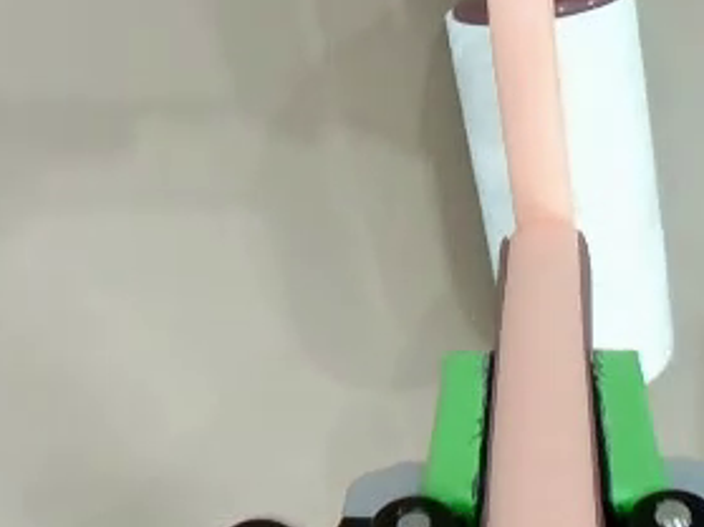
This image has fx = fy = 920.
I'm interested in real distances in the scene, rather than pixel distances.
Q: How far do you reckon point (64, 379) is from point (6, 26)?
A: 3.3 in
Q: Which is farther out, point (142, 152) or point (649, 424)?
A: point (142, 152)
Q: Depth to point (49, 170), please.
A: 7.8 in
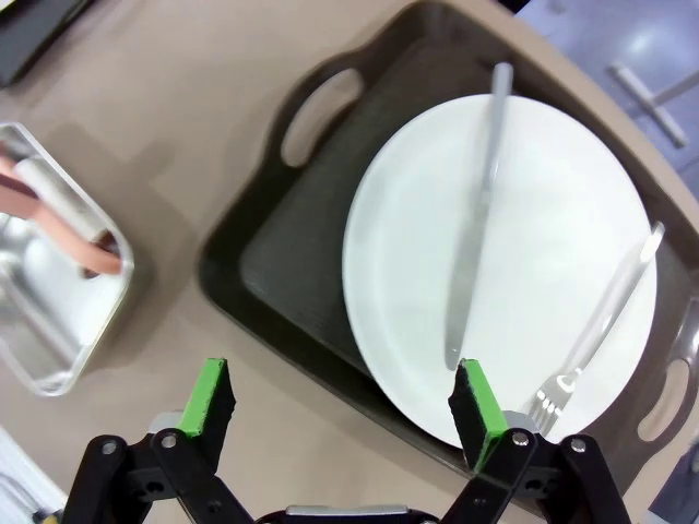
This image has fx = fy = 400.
Q: How far do you reckon point (317, 444) is from point (500, 117)?
A: 10.6 in
Q: Depth to point (176, 404), please.
A: 10.0 in
